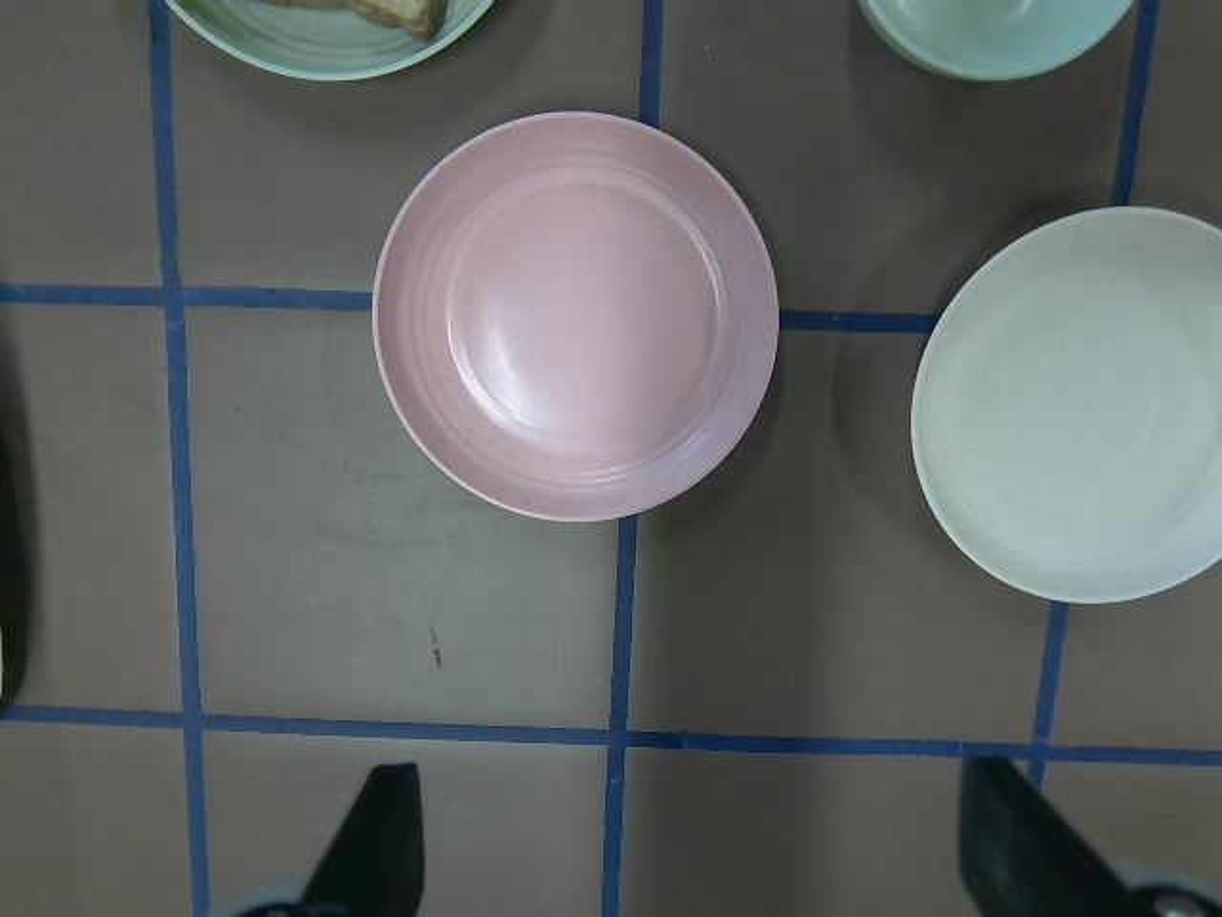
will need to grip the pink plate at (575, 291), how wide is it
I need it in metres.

0.203 m

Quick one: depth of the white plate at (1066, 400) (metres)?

0.464 m

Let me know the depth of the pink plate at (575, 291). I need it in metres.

0.459 m

